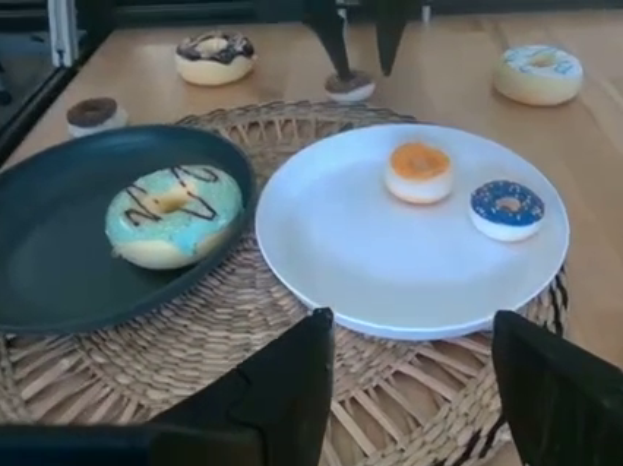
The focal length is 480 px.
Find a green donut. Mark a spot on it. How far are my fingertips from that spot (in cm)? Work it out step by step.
Where the fingertips would meet: pixel (419, 342), depth: about 10.9 cm
Green donut: pixel (168, 215), depth: about 28.1 cm
Forward = object depth - fingertip depth = 28.1 - 10.9 = 17.2 cm
Right of the fingertips: about -13.1 cm
Down from the fingertips: about -4.6 cm
Total distance = sqrt(forward^2 + right^2 + down^2) = sqrt(17.2^2 + (-13.1)^2 + (-4.6)^2) = 22.1 cm
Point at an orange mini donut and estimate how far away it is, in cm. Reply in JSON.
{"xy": [418, 167], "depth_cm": 32.9}
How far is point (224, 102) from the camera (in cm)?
46.3
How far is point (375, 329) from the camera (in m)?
0.246
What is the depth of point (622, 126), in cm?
43.1
